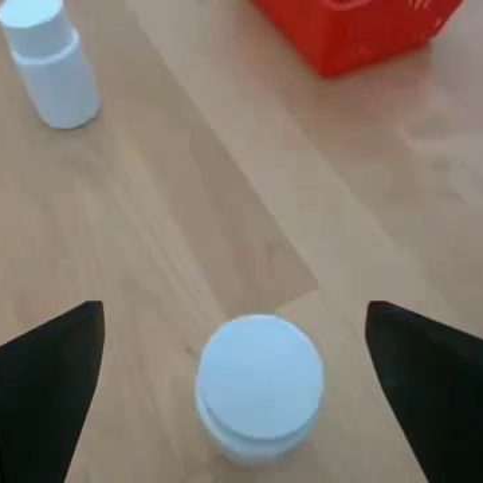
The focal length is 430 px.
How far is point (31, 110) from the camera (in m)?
0.29
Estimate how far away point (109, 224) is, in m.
0.24
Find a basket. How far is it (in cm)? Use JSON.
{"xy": [345, 34], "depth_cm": 25.5}
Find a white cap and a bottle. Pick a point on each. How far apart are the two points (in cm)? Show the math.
White cap: at (47, 39), depth ≈ 22.8 cm
Bottle: at (52, 66), depth ≈ 23.8 cm
Difference in the image plane ≈ 1.0 cm
Depth difference = 23.8 - 22.8 = 1.0 cm
Distance = √(difference in the image plane² + depth difference²) = √(1.0² + 1.0²) = 1.4 cm
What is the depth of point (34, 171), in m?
0.26
